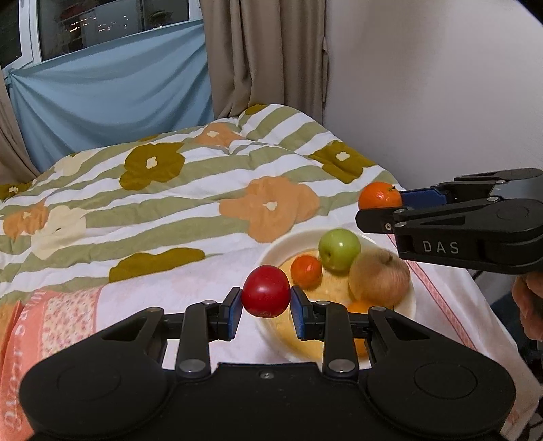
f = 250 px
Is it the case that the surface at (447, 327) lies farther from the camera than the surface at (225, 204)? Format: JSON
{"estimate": false}

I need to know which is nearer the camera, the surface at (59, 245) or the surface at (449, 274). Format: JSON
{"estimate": "surface at (449, 274)"}

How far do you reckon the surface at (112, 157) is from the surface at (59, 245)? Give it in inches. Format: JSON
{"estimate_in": 16.8}

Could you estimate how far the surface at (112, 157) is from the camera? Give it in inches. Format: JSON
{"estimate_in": 33.1}

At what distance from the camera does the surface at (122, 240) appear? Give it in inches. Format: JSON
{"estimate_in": 24.3}

